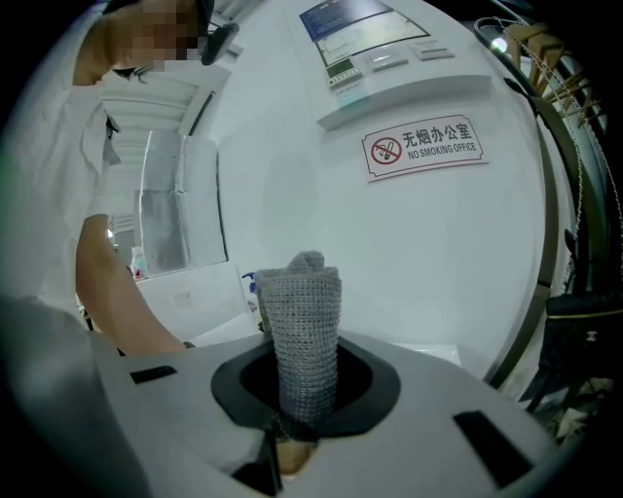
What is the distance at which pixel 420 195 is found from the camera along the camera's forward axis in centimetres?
24.2

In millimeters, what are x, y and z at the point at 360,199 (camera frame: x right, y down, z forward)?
(107, -113, 312)

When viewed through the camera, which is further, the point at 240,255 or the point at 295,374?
the point at 240,255

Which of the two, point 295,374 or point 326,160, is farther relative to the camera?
point 326,160

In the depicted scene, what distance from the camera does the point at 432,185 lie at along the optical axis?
8.88 inches

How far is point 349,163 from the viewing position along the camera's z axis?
311mm

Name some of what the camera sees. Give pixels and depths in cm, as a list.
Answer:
- cloth [304,331]: 6.2 cm
- no-smoking sign [424,146]: 21.6 cm

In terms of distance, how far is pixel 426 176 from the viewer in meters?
0.229

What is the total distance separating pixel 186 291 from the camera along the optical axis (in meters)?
0.437

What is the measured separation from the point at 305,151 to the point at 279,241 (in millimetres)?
282

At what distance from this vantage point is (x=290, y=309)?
0.066m

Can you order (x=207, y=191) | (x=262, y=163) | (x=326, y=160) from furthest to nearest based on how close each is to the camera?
(x=207, y=191)
(x=262, y=163)
(x=326, y=160)

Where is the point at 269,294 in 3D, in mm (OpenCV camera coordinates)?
(-23, 23, 74)

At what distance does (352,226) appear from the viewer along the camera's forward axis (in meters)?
0.330

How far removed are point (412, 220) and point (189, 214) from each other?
793 millimetres

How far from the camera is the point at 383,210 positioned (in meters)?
0.288

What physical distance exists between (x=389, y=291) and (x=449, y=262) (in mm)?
136

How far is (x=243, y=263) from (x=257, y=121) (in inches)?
23.50
